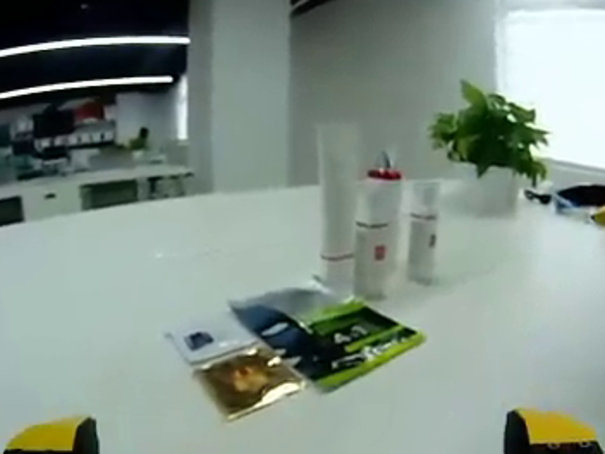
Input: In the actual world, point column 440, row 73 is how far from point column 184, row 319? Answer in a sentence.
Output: Point column 440, row 73 and point column 184, row 319 are 2878 millimetres apart.
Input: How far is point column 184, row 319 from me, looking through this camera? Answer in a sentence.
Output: The photo places point column 184, row 319 at a depth of 344 millimetres.
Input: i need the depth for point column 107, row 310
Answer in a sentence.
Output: The estimated depth of point column 107, row 310 from the camera is 351 millimetres.
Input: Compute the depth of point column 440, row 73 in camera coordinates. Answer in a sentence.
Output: Looking through the camera, point column 440, row 73 is about 2588 millimetres away.
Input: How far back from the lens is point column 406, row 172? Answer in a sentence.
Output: Point column 406, row 172 has a depth from the camera of 3016 millimetres.
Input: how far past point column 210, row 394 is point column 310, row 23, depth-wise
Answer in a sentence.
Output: From the viewpoint, point column 310, row 23 is farther than point column 210, row 394 by approximately 3529 millimetres.
